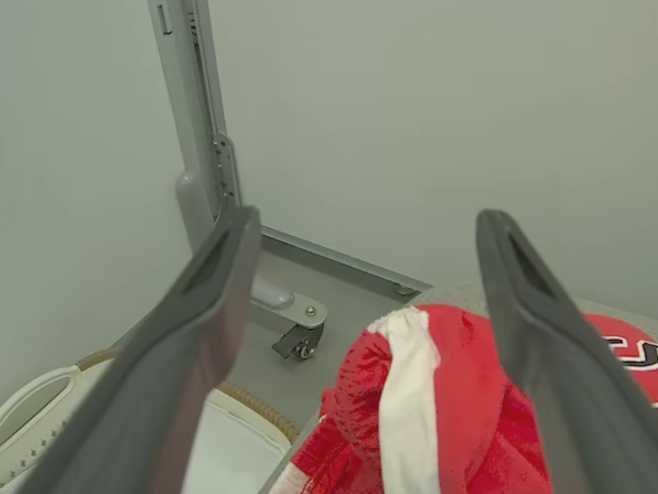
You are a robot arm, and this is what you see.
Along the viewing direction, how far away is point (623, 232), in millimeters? Roughly 583 mm.
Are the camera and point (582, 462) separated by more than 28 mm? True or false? True.
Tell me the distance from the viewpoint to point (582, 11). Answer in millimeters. Roughly 477 mm.
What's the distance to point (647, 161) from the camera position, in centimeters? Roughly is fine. Roughly 53 cm.
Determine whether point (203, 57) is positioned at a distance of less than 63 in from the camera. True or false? True.
